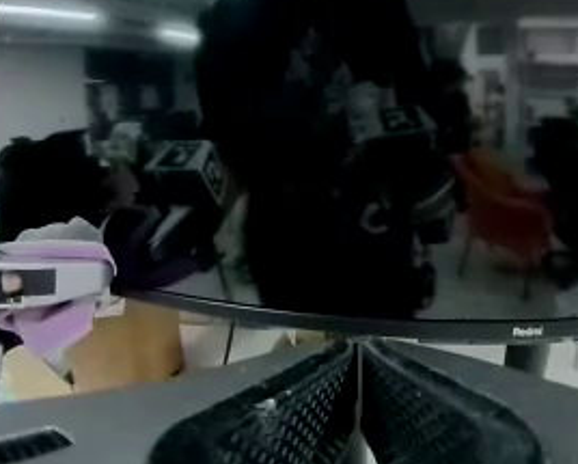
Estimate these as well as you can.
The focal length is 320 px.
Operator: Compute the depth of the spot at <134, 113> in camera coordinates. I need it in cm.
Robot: Approximately 25.1 centimetres
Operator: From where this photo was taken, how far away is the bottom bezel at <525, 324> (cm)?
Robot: Approximately 17.7 centimetres
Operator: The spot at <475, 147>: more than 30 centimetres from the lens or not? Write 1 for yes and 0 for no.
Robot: 0
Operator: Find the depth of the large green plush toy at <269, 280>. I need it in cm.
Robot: I don't see the large green plush toy anywhere in the frame.
